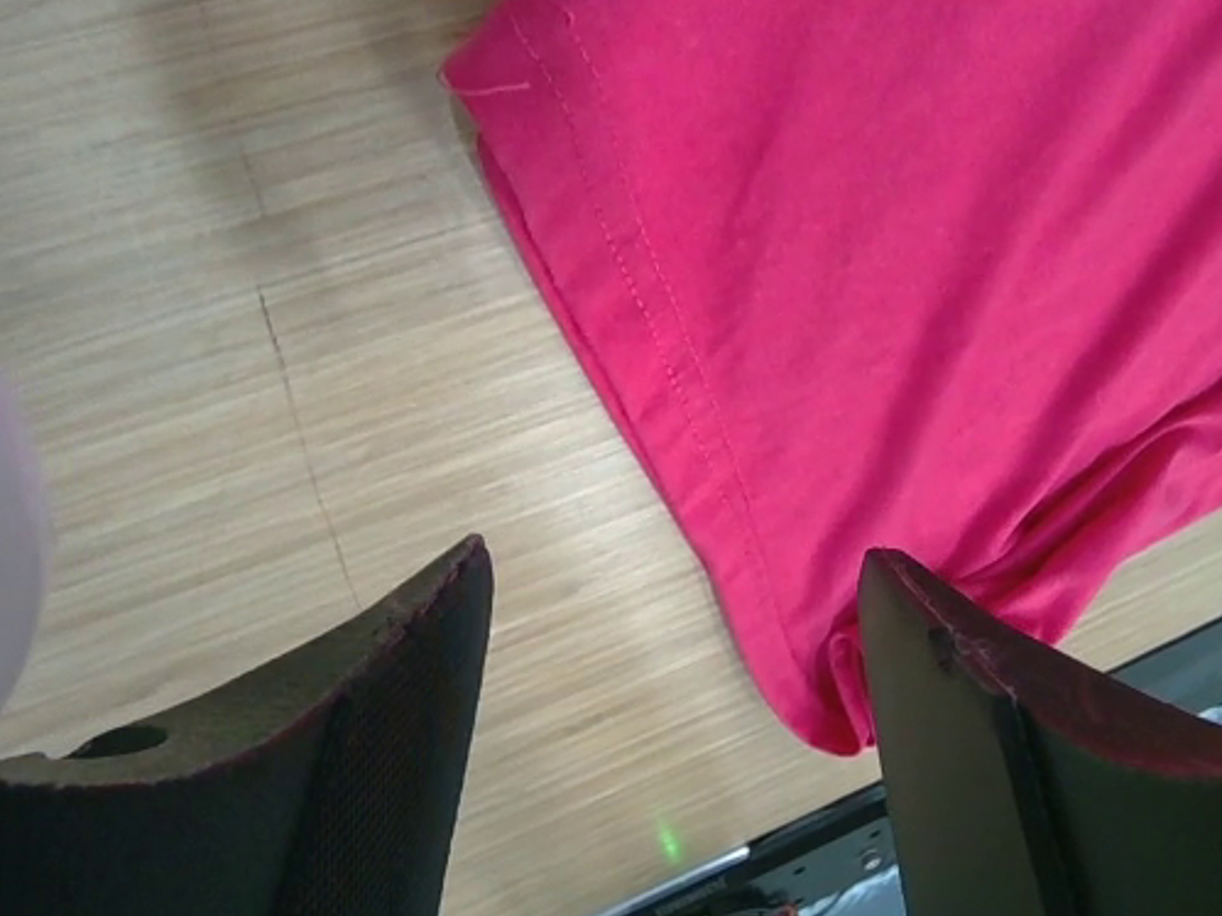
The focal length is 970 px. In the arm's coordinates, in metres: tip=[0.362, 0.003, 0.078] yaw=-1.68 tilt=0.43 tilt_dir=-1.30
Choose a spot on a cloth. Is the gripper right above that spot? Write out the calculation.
Cloth: at (980, 202)
Going straight down, the gripper lands at: (557, 332)
Gap right in the image ≈ 0.102 m
Gap up in the image ≈ 0.008 m
Image right, in the arm's axes = (cos(yaw), sin(yaw)) = (cos(-1.68), sin(-1.68)) = (-0.109, -0.994)
Image up, in the arm's axes = (-sin(yaw), cos(yaw)) = (0.994, -0.109)
Move = gap right × image right + gap up × image up = 0.102 × (-0.109, -0.994) + 0.008 × (0.994, -0.109) = (-0.003, -0.102) m
New position = tip + move = (0.362, 0.003) + (-0.003, -0.102) = (0.359, -0.099) m
Length of the move = √((-0.003)² + (-0.102)²) = 0.102 m
Lined up (within 0.02 m)? 0.102 ≥ 0.02, so no
